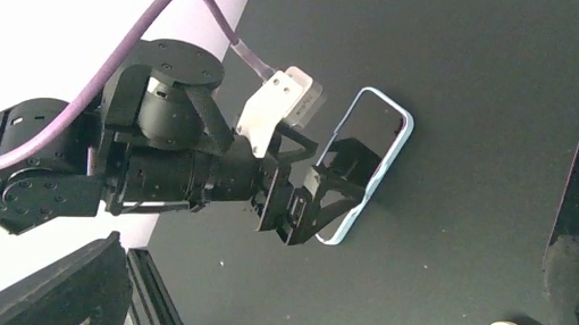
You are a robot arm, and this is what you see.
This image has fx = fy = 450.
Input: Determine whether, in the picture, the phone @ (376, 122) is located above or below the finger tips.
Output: above
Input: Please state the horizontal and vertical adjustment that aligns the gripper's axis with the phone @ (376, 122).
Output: right 4.3 centimetres; down 13.7 centimetres
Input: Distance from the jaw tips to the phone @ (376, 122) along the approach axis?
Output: about 32.3 centimetres
